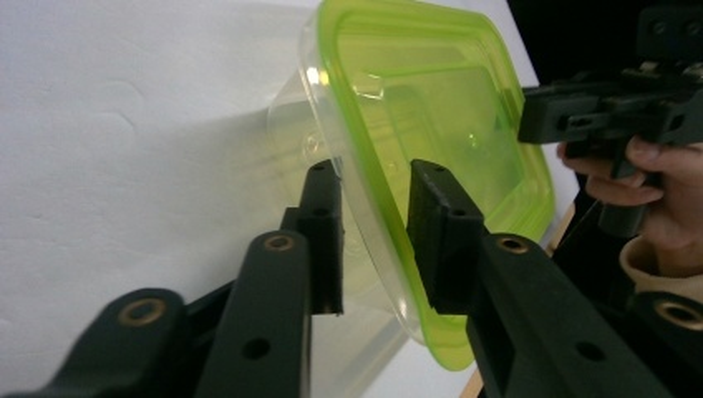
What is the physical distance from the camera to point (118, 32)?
108 millimetres

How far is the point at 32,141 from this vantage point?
0.087 meters

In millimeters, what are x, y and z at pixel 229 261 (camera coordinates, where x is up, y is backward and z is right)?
(-19, -113, -39)

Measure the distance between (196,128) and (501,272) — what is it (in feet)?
0.332

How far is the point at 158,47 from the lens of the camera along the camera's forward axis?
0.379 ft

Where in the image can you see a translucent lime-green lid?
[431,106]

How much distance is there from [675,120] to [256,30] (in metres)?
0.203

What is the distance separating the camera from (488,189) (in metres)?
0.178

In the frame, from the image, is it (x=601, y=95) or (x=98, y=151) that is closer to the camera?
(x=98, y=151)

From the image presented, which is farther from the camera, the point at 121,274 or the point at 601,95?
the point at 601,95

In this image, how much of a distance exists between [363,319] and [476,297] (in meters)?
0.081

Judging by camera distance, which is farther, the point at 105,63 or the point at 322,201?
the point at 105,63

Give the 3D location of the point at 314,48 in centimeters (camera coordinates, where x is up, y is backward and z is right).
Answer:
(3.6, -8.5, -0.9)

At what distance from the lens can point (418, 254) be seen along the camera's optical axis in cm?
8.8

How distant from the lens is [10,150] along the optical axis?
0.084 metres

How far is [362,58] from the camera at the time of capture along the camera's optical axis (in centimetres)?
12.3

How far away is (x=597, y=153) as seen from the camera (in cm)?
21.5

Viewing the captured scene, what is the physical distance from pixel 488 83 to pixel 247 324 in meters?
0.181
